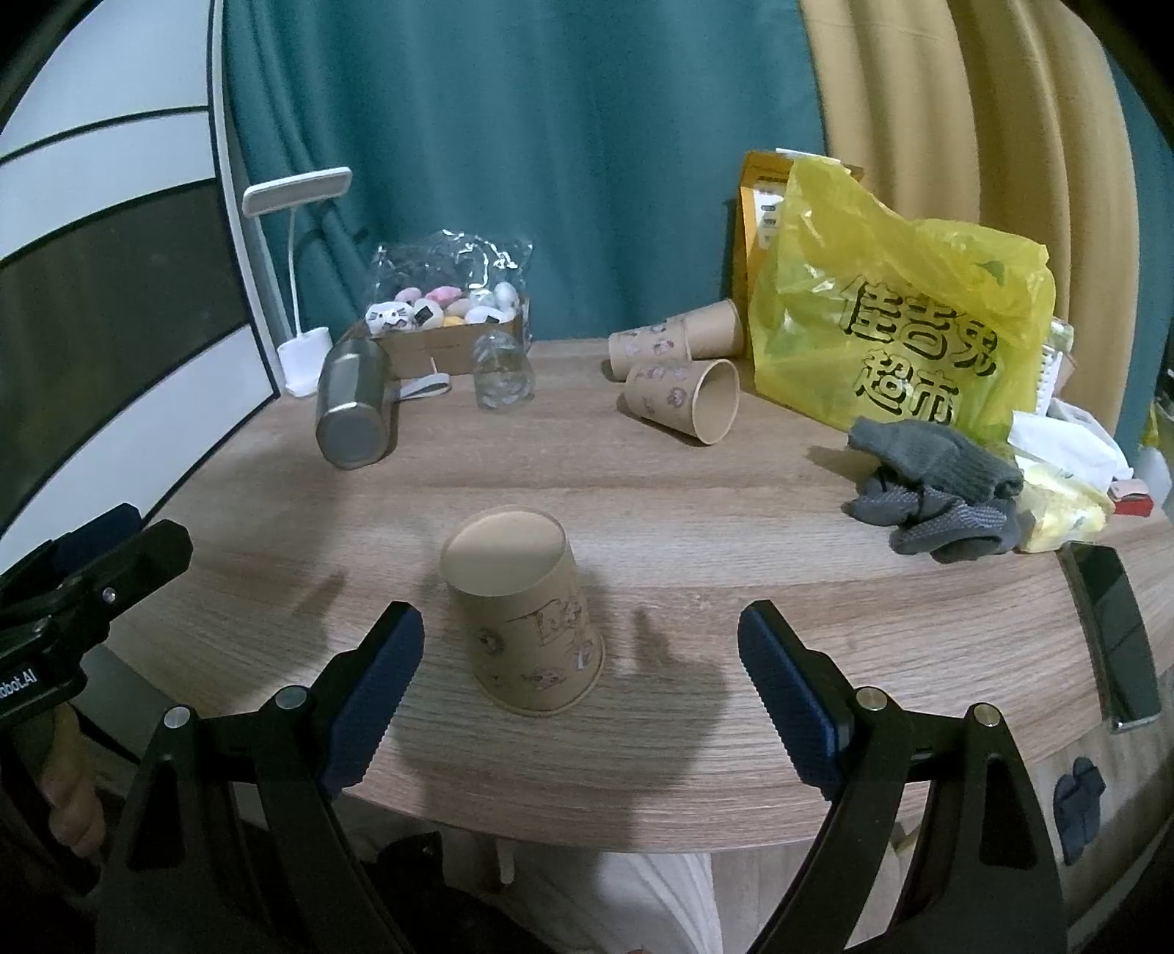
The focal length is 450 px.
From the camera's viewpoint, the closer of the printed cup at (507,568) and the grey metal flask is the printed cup.
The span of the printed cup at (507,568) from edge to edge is 0.05 metres.
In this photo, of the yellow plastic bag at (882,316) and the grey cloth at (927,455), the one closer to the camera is the grey cloth.
